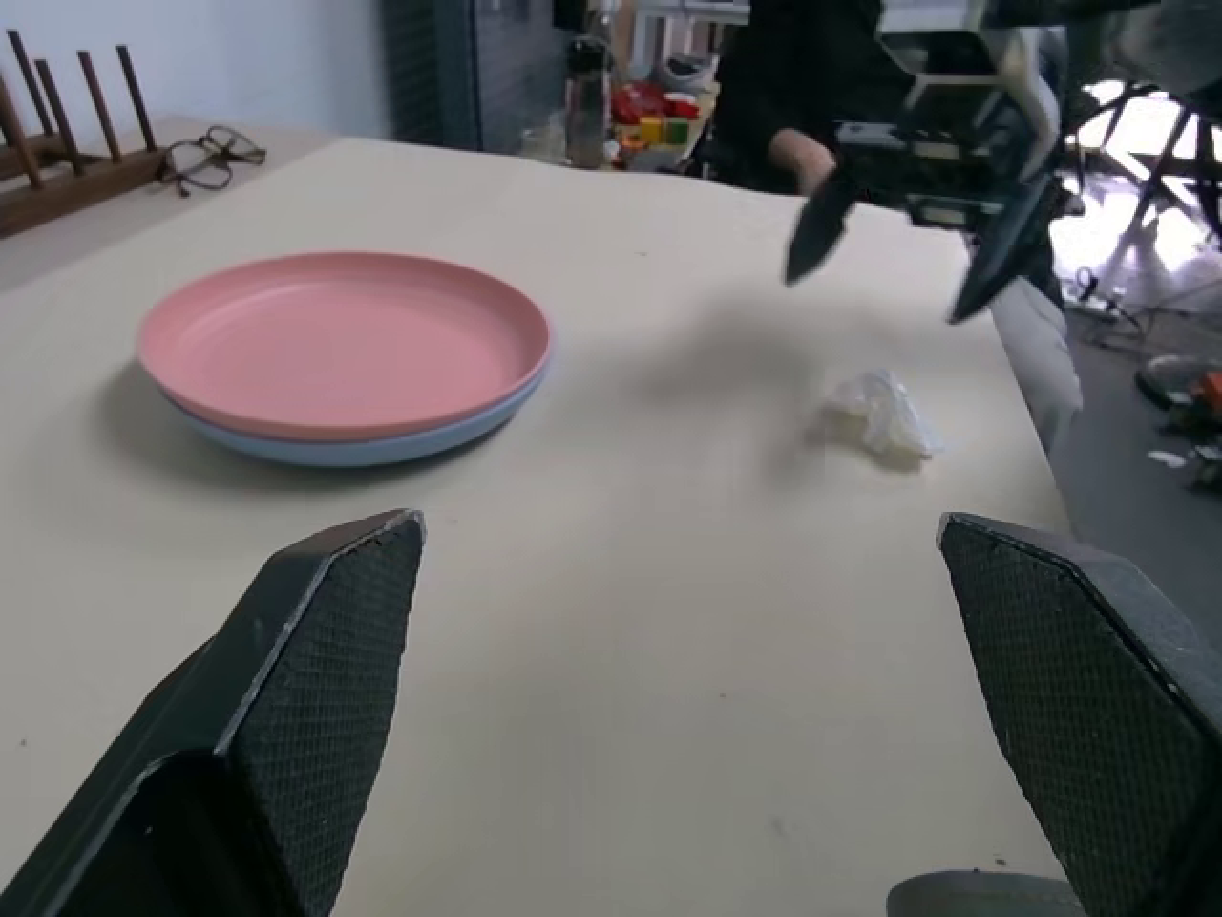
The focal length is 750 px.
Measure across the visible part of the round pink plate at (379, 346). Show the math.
True size ~ 18.5 cm
Edges: (138, 346), (548, 346)
Apparent size = 548 - 138 = 410 px
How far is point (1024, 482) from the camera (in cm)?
34.8
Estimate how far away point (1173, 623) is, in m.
0.068
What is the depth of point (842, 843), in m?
0.203
